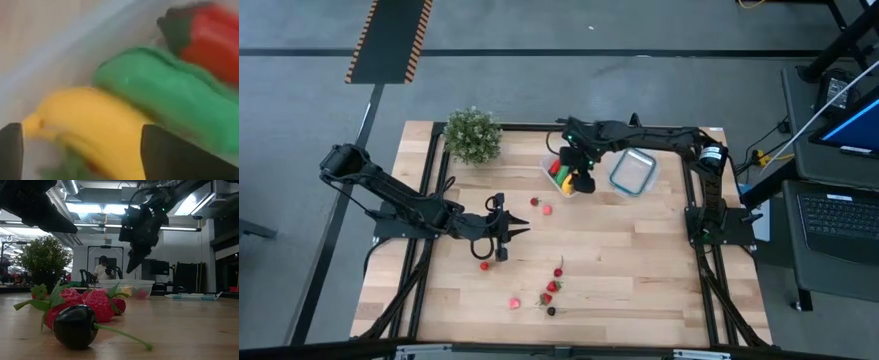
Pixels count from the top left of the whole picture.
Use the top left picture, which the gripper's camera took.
How much distance separates the camera from the spot at pixel (234, 69)? Roughly is fine. Say it as you would aloud.
Seventeen centimetres

From this vantage point, how far off is the banana @ (100, 140)? Roughly is fine. Say it as you would aloud.
Sixteen centimetres

Find the depth of the spot at pixel (169, 109). Roughly is fine. Say it as you would aloud.
Seventeen centimetres

